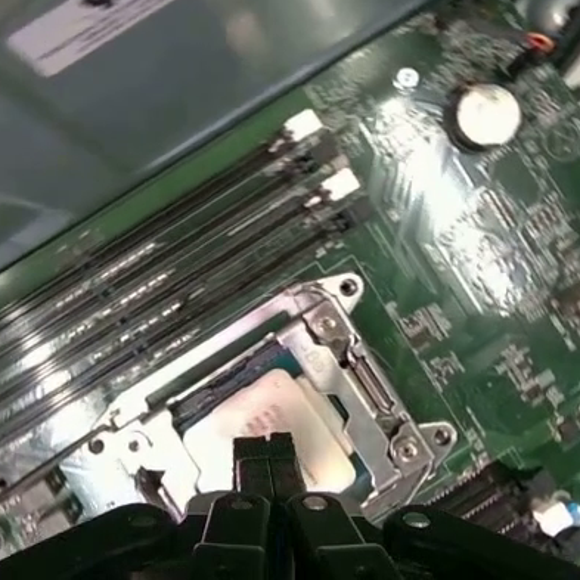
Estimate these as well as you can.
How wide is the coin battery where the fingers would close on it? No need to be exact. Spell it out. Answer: two centimetres
